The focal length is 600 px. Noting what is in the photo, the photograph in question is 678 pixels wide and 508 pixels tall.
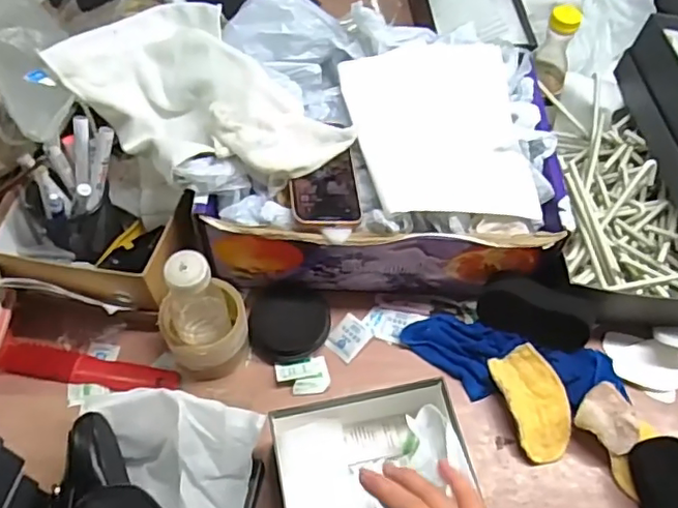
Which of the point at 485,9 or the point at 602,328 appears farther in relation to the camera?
the point at 485,9

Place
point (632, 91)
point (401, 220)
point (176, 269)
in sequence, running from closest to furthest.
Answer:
point (176, 269) → point (401, 220) → point (632, 91)

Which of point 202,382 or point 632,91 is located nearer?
point 202,382

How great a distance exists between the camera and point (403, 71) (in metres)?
0.72

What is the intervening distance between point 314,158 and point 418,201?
0.12m

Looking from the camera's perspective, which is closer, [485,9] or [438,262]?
[438,262]

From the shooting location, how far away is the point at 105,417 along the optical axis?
0.60 metres

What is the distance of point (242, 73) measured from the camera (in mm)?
646

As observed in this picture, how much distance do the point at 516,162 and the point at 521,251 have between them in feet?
0.35

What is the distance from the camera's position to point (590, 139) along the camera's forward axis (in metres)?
0.79

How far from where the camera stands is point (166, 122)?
0.71 m

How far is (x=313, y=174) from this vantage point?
0.65 m

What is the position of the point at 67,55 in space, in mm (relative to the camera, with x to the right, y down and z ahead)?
(-282, -207, 626)

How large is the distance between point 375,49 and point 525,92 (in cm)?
19.2

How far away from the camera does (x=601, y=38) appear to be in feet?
3.13

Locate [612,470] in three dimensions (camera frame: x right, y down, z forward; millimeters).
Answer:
(293, 232, 635)

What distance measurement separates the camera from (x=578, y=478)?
63.6cm

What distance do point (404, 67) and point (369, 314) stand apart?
30.5 cm

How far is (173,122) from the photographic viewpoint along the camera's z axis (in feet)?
2.34

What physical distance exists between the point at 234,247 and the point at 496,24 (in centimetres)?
55.3

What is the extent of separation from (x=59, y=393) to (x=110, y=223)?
212 mm

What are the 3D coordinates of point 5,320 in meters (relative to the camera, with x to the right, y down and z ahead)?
(-0.363, 0.072, 0.664)

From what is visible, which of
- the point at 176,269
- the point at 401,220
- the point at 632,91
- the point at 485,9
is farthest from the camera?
the point at 485,9
